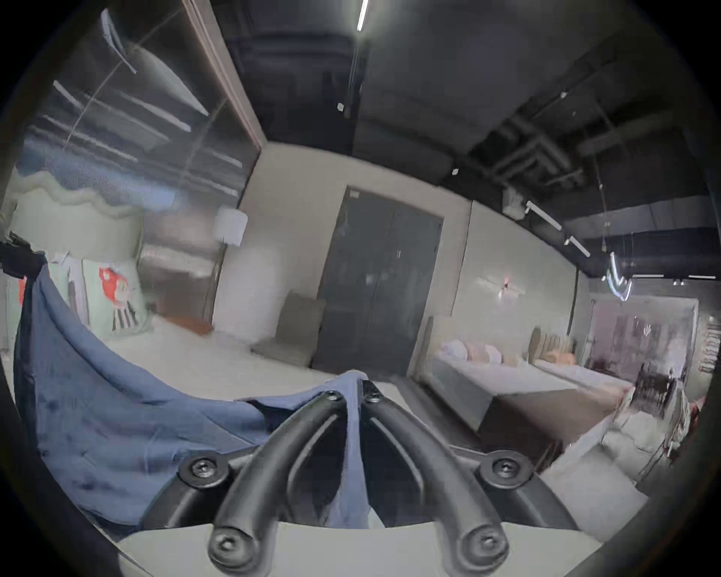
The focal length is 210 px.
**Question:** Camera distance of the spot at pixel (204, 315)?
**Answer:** 2.32m from the camera.

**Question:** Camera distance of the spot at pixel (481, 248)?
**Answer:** 3.04m from the camera.

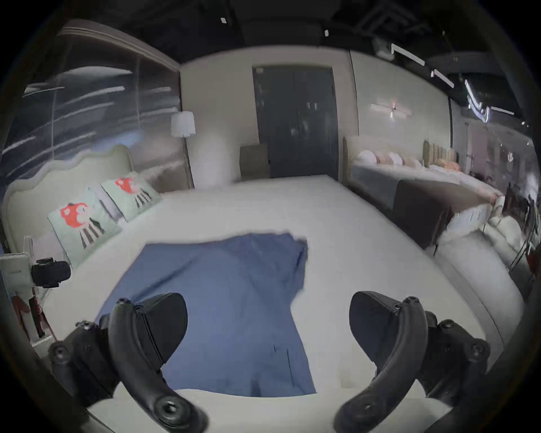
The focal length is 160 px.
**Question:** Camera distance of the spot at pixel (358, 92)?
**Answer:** 2.11m from the camera.

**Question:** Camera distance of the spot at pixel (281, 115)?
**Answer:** 2.40m from the camera.

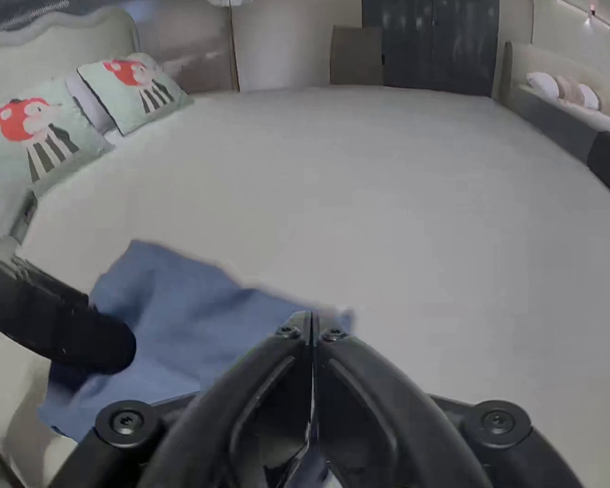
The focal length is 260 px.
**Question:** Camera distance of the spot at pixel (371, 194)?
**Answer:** 0.38m from the camera.

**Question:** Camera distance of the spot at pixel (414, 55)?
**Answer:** 2.00m from the camera.

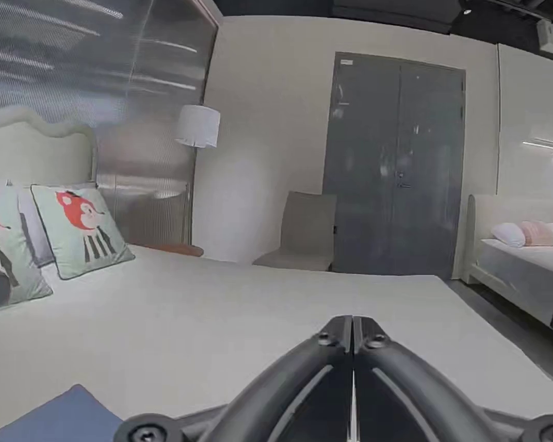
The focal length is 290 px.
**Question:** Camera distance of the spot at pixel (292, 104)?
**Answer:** 2.81m from the camera.

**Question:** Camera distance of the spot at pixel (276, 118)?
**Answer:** 2.85m from the camera.

